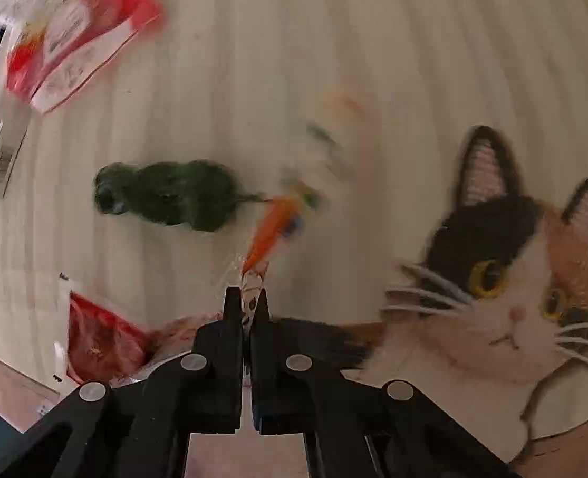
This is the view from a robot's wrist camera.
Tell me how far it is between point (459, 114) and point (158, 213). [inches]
Best guess: 5.5 inches.
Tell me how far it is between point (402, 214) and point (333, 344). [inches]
Best guess: 2.4 inches.
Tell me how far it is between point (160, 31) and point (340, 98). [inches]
Best guess: 4.7 inches.
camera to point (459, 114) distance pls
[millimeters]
The camera is 125 millimeters from point (459, 114).
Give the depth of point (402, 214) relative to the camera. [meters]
About 0.132 meters from the camera.
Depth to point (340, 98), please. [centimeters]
About 13.6 centimeters.
